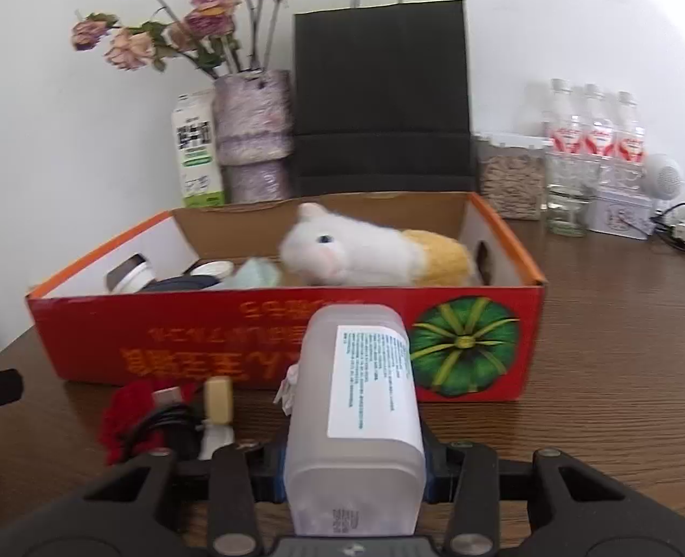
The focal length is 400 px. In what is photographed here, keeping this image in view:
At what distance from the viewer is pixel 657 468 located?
0.139m

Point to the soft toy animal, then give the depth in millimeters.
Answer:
[354, 253], 229 millimeters

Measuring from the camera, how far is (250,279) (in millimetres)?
241

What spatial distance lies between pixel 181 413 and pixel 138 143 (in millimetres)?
788

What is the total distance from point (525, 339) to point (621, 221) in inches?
17.65

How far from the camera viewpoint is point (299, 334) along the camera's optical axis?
19.9 centimetres

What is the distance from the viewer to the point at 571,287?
1.105 feet

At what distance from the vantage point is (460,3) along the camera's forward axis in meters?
0.441

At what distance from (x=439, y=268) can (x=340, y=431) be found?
163 mm

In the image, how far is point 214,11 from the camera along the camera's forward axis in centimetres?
43.8

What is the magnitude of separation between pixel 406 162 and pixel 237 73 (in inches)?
11.45

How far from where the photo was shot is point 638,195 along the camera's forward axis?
471mm

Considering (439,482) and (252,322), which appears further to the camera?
(252,322)

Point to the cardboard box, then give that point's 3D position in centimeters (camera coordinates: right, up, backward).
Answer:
(267, 350), at (-3.9, -3.7, -20.6)

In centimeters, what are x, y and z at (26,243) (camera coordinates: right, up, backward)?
(-96.1, 14.4, -94.7)

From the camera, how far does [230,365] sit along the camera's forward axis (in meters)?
0.214

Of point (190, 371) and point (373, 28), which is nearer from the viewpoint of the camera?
point (190, 371)

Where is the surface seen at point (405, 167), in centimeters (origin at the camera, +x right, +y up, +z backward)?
(8.9, 16.2, -56.2)

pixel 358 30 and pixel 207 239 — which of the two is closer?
pixel 207 239
